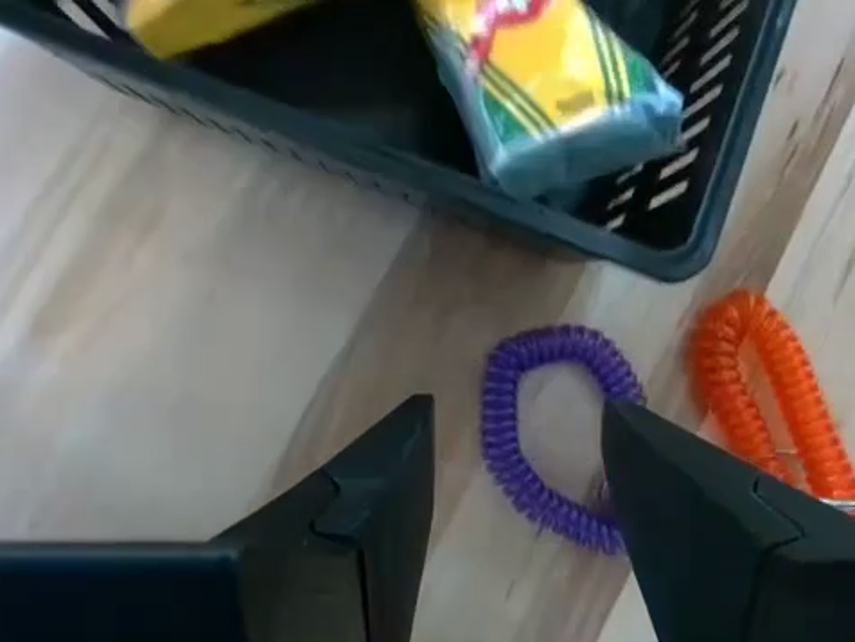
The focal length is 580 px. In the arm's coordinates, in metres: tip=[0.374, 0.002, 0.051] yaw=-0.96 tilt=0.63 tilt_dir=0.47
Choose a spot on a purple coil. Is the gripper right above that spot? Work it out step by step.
Purple coil: at (554, 344)
Where the gripper would land: (494, 441)
Gap right in the image ≈ 0.014 m
Gap up in the image ≈ 0.023 m
Image right, in the arm's axes = (cos(yaw), sin(yaw)) = (cos(-0.96), sin(-0.96)) = (0.574, -0.819)
Image up, in the arm's axes = (-sin(yaw), cos(yaw)) = (0.819, 0.574)
Move = gap right × image right + gap up × image up = 0.014 × (0.574, -0.819) + 0.023 × (0.819, 0.574) = (0.027, 0.002) m
Goal = tip + move = (0.374, 0.002) + (0.027, 0.002) = (0.401, 0.004) m
Distance to move = √(0.027² + 0.002²) = 0.027 m
Lined up (within 0.02 m)? 0.027 ≥ 0.02, so no
